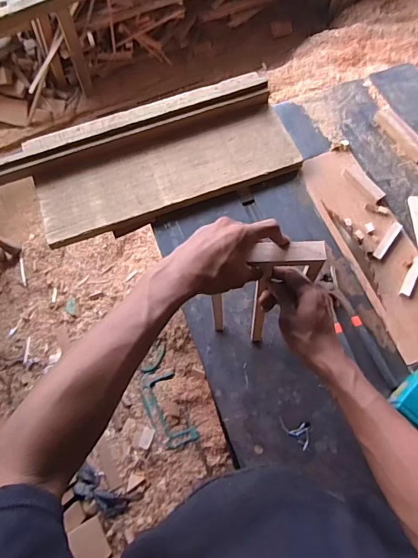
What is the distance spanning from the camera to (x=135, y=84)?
2.039 meters

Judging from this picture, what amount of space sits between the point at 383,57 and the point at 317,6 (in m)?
0.493

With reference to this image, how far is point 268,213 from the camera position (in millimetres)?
863

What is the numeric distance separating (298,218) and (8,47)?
167.7cm

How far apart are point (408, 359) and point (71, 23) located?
172.0cm

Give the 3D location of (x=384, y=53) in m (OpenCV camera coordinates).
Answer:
(0.816, -1.056, 1.968)

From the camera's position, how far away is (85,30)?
1.704 meters

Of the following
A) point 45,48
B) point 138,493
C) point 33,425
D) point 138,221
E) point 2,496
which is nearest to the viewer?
point 2,496

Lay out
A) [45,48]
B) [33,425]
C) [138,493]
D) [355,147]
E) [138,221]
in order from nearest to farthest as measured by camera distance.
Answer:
[33,425], [138,221], [355,147], [138,493], [45,48]

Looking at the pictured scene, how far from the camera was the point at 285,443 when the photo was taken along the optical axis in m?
0.689

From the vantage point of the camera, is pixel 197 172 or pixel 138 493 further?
pixel 138 493

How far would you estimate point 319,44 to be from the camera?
2015 mm

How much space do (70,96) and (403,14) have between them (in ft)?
5.639

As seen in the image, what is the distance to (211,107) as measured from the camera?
2.965 ft

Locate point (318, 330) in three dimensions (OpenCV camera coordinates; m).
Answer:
(0.124, 0.058, 0.483)

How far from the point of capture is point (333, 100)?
0.974m

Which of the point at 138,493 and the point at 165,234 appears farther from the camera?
the point at 138,493

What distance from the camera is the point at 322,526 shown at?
373mm

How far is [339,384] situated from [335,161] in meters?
0.574

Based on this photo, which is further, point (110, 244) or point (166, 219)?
point (110, 244)

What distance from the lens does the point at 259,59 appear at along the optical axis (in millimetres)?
2220

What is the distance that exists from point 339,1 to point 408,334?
2.035m

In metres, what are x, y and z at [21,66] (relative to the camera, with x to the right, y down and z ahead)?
(-0.831, -0.938, 1.823)
